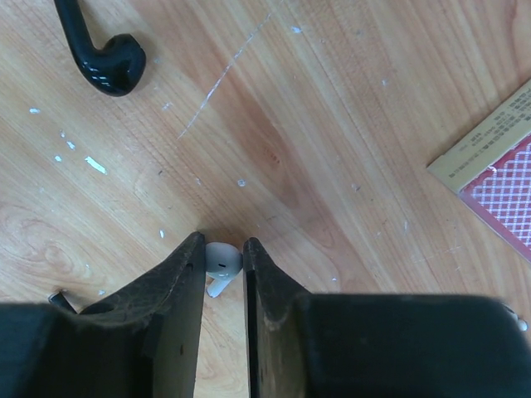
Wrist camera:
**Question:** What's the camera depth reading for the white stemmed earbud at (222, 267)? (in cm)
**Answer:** 15.1

